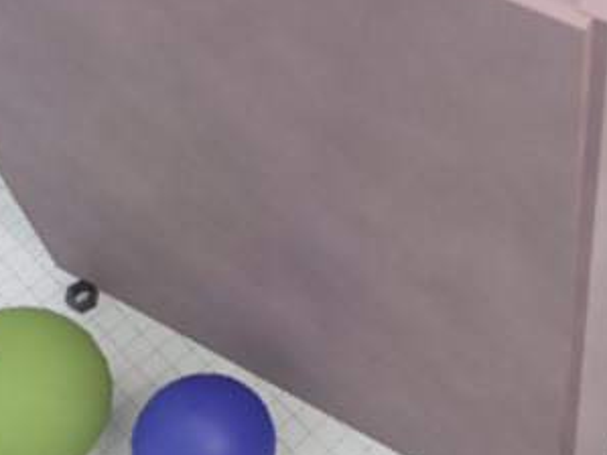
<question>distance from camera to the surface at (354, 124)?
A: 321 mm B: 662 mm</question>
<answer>A</answer>
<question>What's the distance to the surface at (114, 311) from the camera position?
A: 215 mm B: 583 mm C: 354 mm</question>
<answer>B</answer>
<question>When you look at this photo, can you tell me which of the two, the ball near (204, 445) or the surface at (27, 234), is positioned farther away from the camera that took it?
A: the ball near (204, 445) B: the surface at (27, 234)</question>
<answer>B</answer>
